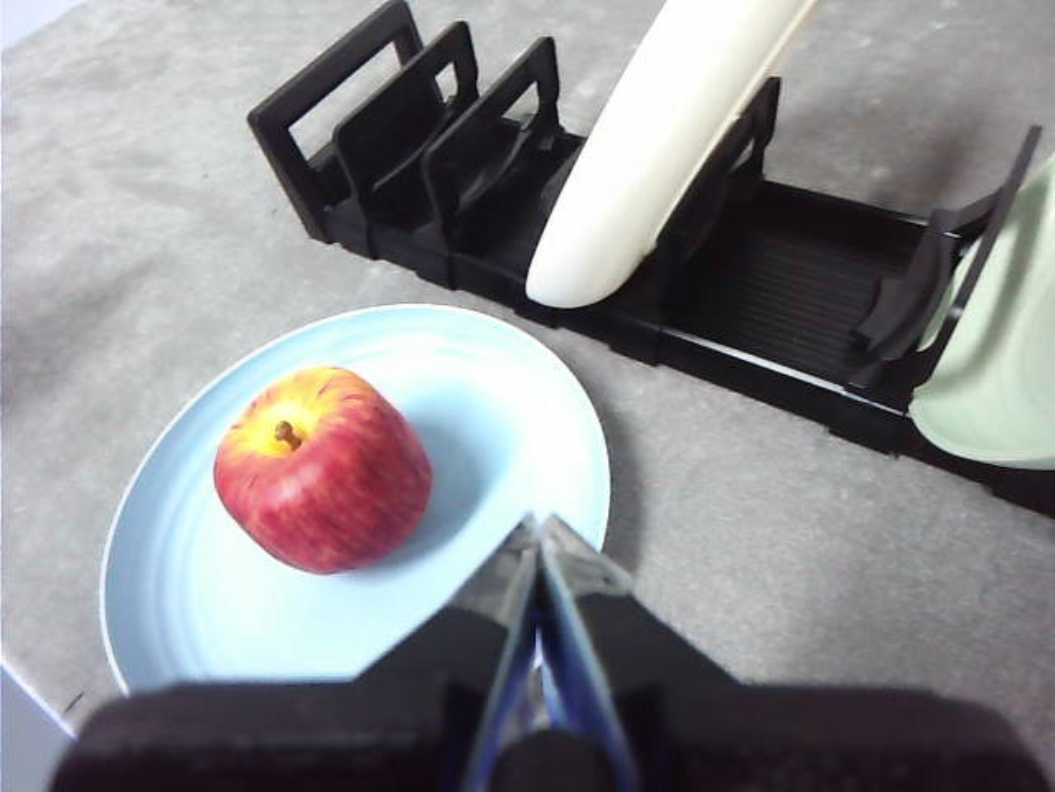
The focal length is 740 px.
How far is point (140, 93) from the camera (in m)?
0.55
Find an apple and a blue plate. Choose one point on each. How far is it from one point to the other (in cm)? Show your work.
Apple: pixel (320, 471), depth ≈ 24.3 cm
Blue plate: pixel (200, 606), depth ≈ 29.2 cm
Offset across the image ≈ 8.4 cm
Depth offset = 29.2 − 24.3 = 4.9 cm
Distance = √(offset across the image² + depth offset²) = √(8.4² + 4.9²) = 9.7 cm
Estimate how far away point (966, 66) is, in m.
0.42
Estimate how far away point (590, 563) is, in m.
0.11
